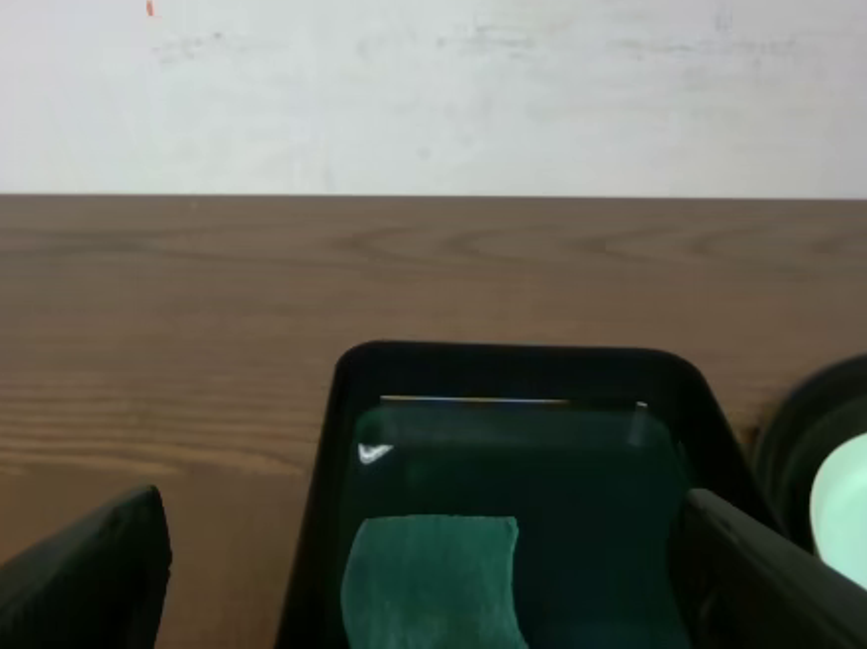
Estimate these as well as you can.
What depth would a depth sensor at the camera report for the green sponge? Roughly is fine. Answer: 236 millimeters
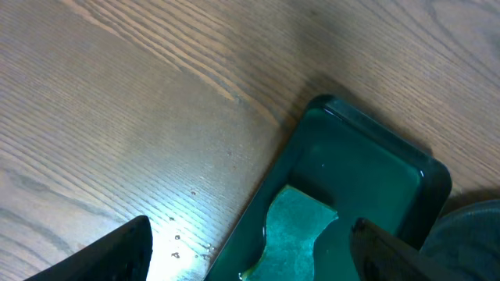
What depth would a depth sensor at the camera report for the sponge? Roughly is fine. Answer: 273 millimeters
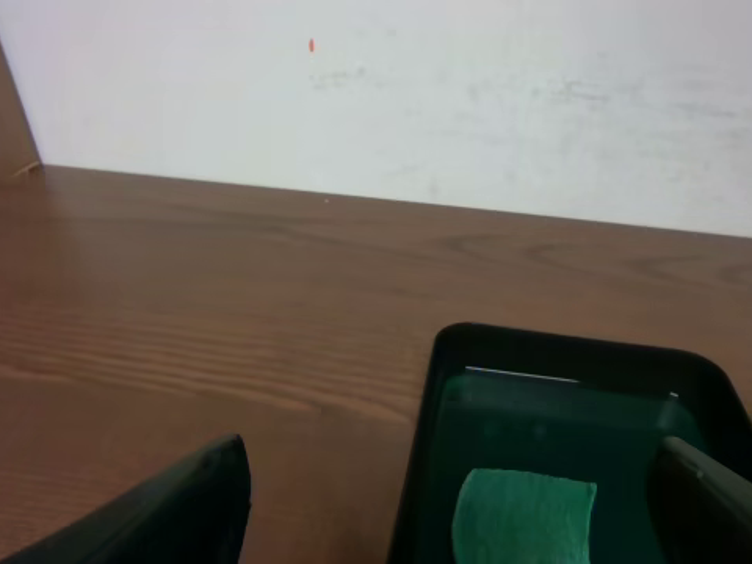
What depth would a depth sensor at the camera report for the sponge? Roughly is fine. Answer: 236 millimeters
